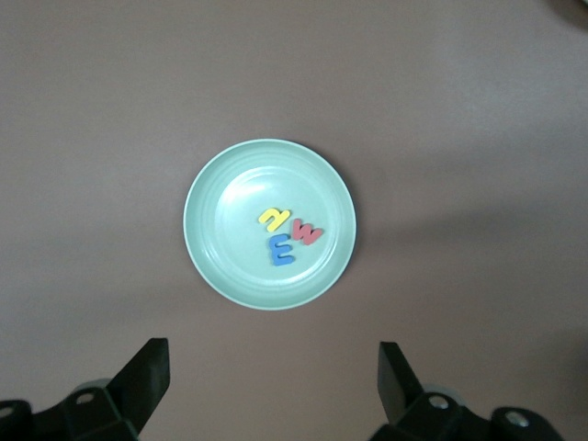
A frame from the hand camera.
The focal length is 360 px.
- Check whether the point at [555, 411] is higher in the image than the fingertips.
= no
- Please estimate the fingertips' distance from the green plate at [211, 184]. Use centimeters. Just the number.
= 29.5
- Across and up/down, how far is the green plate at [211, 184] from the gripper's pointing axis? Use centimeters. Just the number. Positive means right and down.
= -9.1, -8.7
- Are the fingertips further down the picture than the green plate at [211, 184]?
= yes
